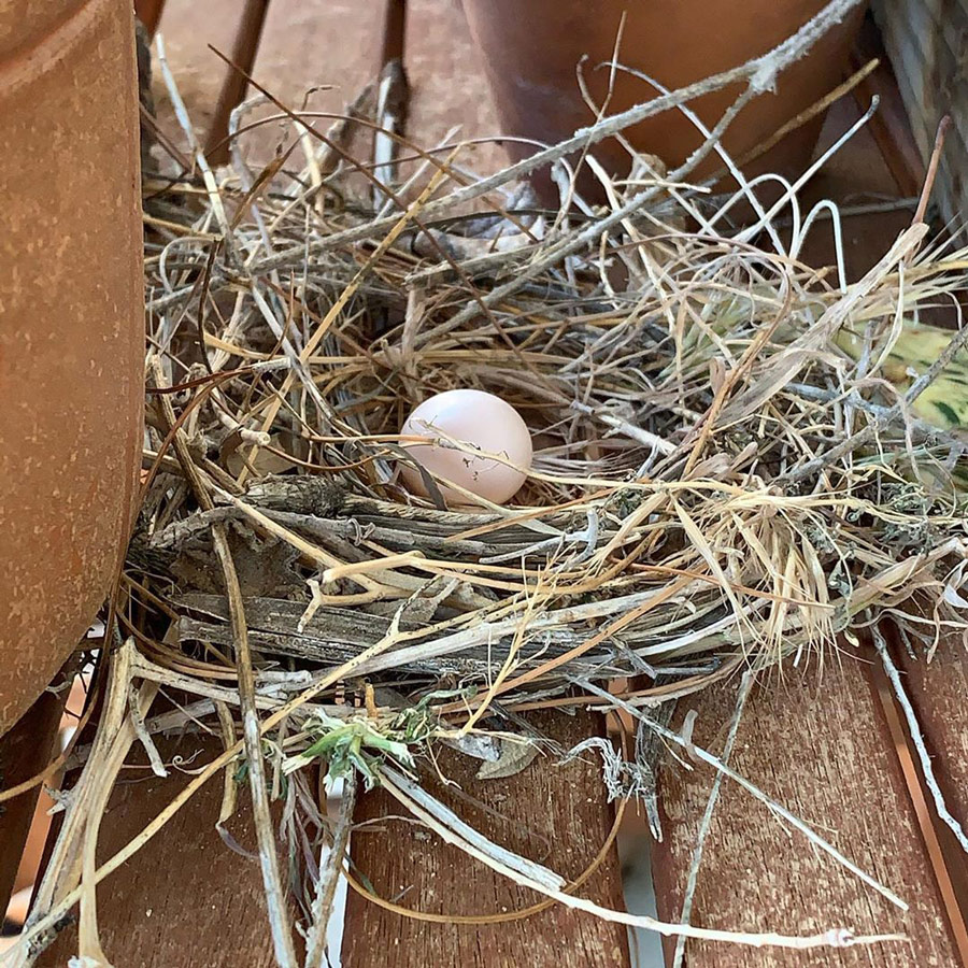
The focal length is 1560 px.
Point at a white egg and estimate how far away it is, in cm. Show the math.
Position in the image: (478, 440)
Endpoints: (402, 428), (530, 461)
Size in the image = sqrt((530 - 402)**2 + (461 - 428)**2) = 132 px
Actual size ~ 2.6 cm
Distance = focal length * actual size / size in the image = 1560 * 2.6 / 132 = 30.7 cm
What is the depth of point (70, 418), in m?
0.235
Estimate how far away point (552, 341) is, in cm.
34.8
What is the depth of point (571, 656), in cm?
27.0
